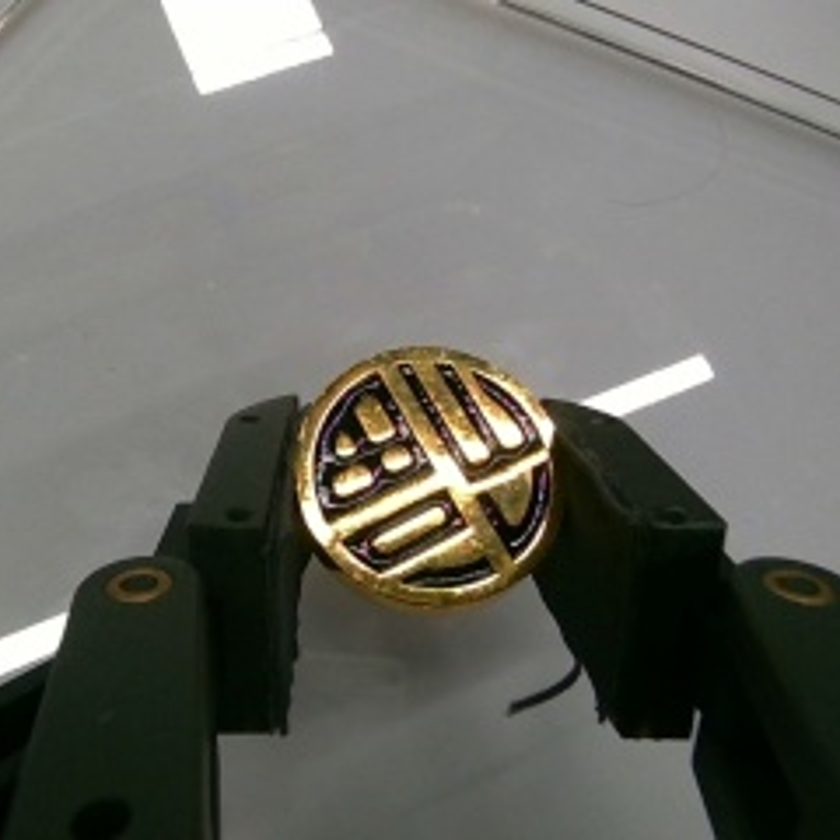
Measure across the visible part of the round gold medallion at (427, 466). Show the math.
Actual size ≈ 3.2 cm
Edges: (427, 348), (427, 603)
Size in pixels = 603 - 348 = 255 px
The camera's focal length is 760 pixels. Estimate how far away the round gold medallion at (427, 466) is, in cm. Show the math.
Distance = focal length · actual size / size in pixels = 760 · 3.2 / 255 = 9.5 cm
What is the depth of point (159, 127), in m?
0.158
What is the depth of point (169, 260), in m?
0.145
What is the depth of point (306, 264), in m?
0.147
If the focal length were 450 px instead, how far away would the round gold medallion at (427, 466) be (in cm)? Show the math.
Distance = focal length · actual size / size in pixels = 450 · 3.2 / 255 = 5.6 cm
